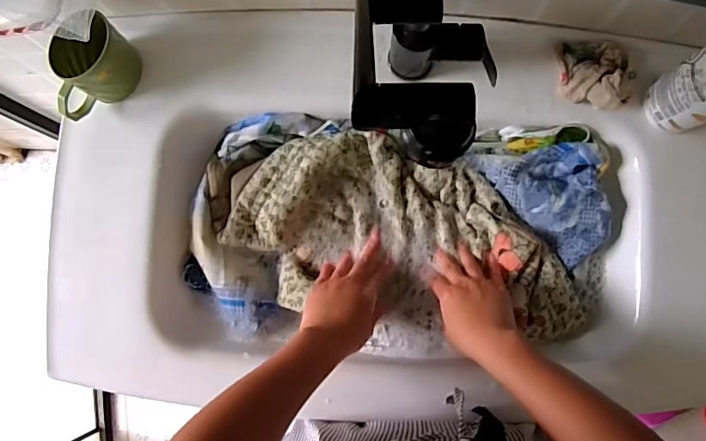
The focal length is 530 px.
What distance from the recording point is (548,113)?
57.9cm

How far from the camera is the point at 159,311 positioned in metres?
0.599

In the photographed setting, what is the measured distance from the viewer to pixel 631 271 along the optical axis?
0.583 metres

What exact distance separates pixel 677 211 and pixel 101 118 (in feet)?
2.388

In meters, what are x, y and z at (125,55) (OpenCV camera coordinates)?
(-0.268, -0.185, 0.553)

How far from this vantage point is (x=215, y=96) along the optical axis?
2.028ft

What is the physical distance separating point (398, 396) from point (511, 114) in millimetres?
348

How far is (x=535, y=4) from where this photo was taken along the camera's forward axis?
1.729ft

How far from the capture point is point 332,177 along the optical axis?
62.4 cm

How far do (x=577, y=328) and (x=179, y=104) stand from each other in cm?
55.6

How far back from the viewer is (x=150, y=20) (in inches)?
23.00

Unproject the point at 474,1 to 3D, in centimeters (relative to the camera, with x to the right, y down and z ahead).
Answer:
(13.1, -24.0, 53.3)

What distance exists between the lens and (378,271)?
61.3 centimetres

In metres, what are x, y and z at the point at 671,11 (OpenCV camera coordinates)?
(0.349, -0.230, 0.474)

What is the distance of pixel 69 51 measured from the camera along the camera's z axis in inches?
22.07

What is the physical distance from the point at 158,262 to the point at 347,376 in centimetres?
26.1
